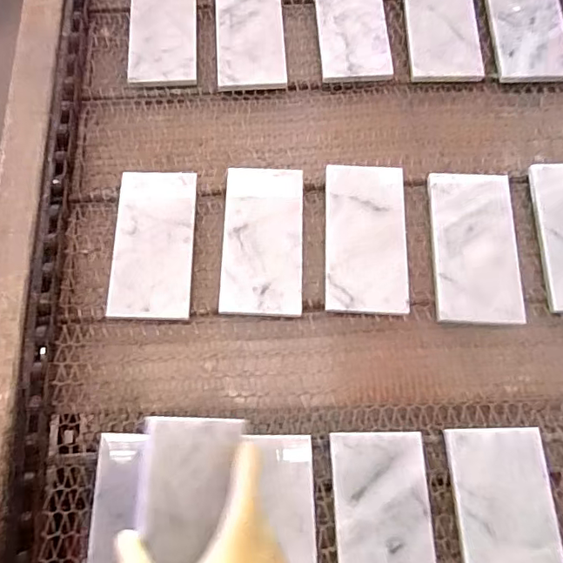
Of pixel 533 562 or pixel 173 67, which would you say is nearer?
pixel 533 562

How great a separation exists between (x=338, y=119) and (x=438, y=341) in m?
0.269

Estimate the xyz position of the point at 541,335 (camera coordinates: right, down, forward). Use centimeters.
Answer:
(25.2, 5.3, 51.0)

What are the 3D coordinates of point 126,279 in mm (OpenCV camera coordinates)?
(-152, -2, 467)

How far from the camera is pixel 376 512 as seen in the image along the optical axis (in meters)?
0.428

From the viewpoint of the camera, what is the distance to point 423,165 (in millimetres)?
559

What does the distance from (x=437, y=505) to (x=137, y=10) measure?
622mm

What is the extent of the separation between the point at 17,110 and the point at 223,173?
0.246 meters

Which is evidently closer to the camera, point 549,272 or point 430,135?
point 549,272

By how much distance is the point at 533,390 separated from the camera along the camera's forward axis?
1.617 ft

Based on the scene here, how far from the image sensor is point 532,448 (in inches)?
17.71

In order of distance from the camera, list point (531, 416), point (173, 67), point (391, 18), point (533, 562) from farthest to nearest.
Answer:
point (391, 18) > point (173, 67) > point (531, 416) > point (533, 562)

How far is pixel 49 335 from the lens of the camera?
46.0 cm

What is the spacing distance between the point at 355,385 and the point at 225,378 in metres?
0.125

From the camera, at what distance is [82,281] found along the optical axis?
48.9cm

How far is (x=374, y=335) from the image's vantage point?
1.650 feet

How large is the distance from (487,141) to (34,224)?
0.505m

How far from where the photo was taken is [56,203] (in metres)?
0.501

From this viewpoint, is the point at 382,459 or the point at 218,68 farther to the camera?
the point at 218,68

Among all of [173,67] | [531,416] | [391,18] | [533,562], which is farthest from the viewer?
[391,18]

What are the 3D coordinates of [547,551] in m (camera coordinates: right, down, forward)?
(0.214, 0.220, 0.428)

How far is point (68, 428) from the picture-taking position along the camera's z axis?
0.444 meters

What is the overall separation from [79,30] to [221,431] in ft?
1.650
